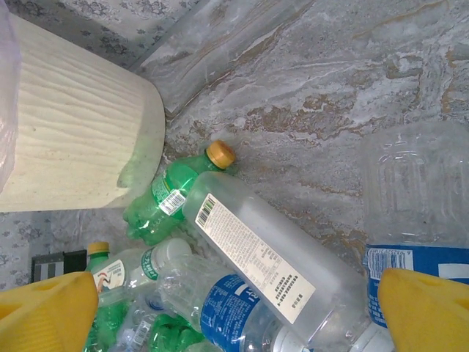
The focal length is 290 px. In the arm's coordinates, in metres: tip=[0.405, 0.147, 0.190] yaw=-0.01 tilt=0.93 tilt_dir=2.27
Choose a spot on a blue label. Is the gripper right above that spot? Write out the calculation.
Blue label: pixel (230, 302)
Going straight down, the gripper lands at: (362, 259)
Error right in the image ≈ -0.108 m
Error up in the image ≈ -0.036 m
Image right, in the arm's axes = (cos(yaw), sin(yaw)) = (cos(-0.01), sin(-0.01)) = (1.000, -0.010)
Image up, in the arm's axes = (-sin(yaw), cos(yaw)) = (0.010, 1.000)
Move = error right · image right + error up · image up = -0.108 · (1.000, -0.010) + (-0.036) · (0.010, 1.000) = (-0.108, -0.035) m
Target = tip + move = (0.405, 0.147) + (-0.108, -0.035) = (0.297, 0.112) m
Length of the move = √((-0.108)² + (-0.035)²) = 0.114 m
Lined up (within 0.02 m)? 0.114 ≥ 0.02, so no
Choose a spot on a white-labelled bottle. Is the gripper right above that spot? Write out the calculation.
White-labelled bottle: pixel (311, 290)
Going straight down, the gripper lands at: (362, 259)
Error right in the image ≈ -0.034 m
Error up in the image ≈ -0.020 m
Image right, in the arm's axes = (cos(yaw), sin(yaw)) = (cos(-0.01), sin(-0.01)) = (1.000, -0.010)
Image up, in the arm's axes = (-sin(yaw), cos(yaw)) = (0.010, 1.000)
Move = error right · image right + error up · image up = -0.034 · (1.000, -0.010) + (-0.020) · (0.010, 1.000) = (-0.034, -0.020) m
Target = tip + move = (0.405, 0.147) + (-0.034, -0.020) = (0.371, 0.127) m
Length of the move = √((-0.034)² + (-0.020)²) = 0.039 m
Lined up (within 0.02 m)? 0.039 ≥ 0.02, so no
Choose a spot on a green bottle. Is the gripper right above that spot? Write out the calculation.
Green bottle: pixel (154, 214)
Going straight down, the gripper lands at: (362, 259)
Error right in the image ≈ -0.221 m
Error up in the image ≈ 0.045 m
Image right, in the arm's axes = (cos(yaw), sin(yaw)) = (cos(-0.01), sin(-0.01)) = (1.000, -0.010)
Image up, in the arm's axes = (-sin(yaw), cos(yaw)) = (0.010, 1.000)
Move = error right · image right + error up · image up = -0.221 · (1.000, -0.010) + 0.045 · (0.010, 1.000) = (-0.221, 0.047) m
Target = tip + move = (0.405, 0.147) + (-0.221, 0.047) = (0.184, 0.194) m
Length of the move = √((-0.221)² + 0.047²) = 0.226 m
Lined up (within 0.02 m)? 0.226 ≥ 0.02, so no
